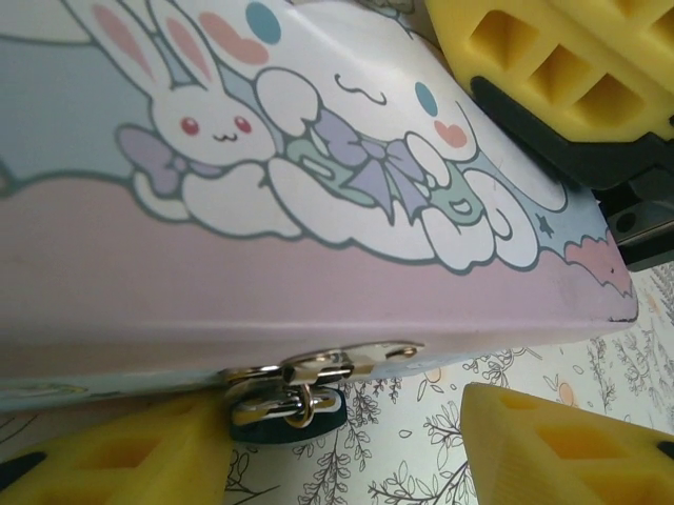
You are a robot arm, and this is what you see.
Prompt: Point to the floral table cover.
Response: (x=412, y=468)

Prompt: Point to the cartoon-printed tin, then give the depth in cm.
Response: (x=211, y=283), 4.4 cm

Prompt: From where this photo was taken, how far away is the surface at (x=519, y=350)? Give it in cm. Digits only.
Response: 19.2

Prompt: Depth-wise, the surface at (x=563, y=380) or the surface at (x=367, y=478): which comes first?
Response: surface at (x=367, y=478)

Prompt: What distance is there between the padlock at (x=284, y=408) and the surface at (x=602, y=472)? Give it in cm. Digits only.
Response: 5.2

